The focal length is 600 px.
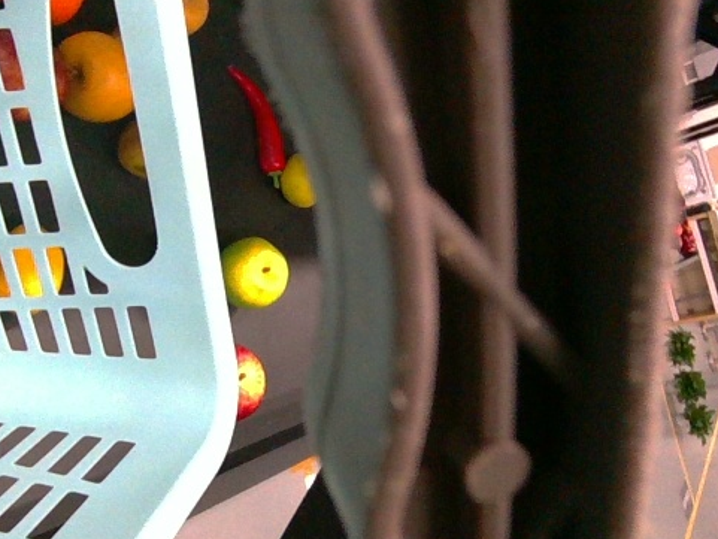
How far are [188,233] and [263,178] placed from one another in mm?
565

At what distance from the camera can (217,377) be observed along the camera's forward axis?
23.6 centimetres

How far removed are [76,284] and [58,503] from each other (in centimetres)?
8.9

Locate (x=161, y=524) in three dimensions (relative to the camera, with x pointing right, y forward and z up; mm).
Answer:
(-68, 198, -88)

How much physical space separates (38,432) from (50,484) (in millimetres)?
34

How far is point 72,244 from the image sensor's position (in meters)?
0.24

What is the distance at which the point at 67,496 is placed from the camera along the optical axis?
224mm

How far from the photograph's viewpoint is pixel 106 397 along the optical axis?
0.823ft

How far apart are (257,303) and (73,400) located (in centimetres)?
39.7

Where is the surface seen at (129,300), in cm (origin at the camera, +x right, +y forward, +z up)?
(-9.4, 23.9, -1.3)

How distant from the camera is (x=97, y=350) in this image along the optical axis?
0.826 ft

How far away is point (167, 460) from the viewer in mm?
221

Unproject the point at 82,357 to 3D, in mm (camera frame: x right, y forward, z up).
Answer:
(-121, 256, -39)

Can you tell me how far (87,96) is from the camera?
0.52m

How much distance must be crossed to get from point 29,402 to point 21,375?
0.50 inches

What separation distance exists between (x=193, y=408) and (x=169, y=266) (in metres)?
0.06

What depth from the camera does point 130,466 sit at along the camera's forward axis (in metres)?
0.22

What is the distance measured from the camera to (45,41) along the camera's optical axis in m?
0.22
